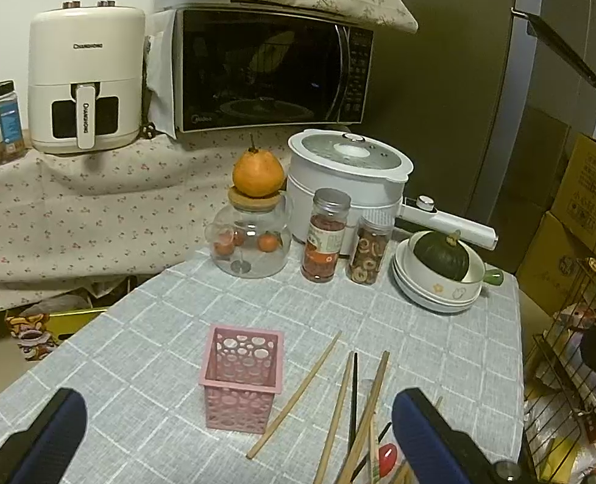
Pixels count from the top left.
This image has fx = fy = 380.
Of the spot at pixel <336, 402> and the spot at pixel <34, 97>, which is a longer way from the camera?
spot at pixel <34, 97>
what is distance of the spot at pixel <274, 317> to the camera
In centimetres, please. Digits only.
52.9
Say which is nearer to the lens: the spot at pixel <132, 398> or the spot at pixel <511, 315>.
spot at pixel <132, 398>
What is the true 3D distance from the spot at pixel <274, 317> to the spot at pixel <501, 63> in centimetres? Digits only.
73.3
distance from camera to the spot at pixel <461, 107> in centimetres? Digits only.
81.0
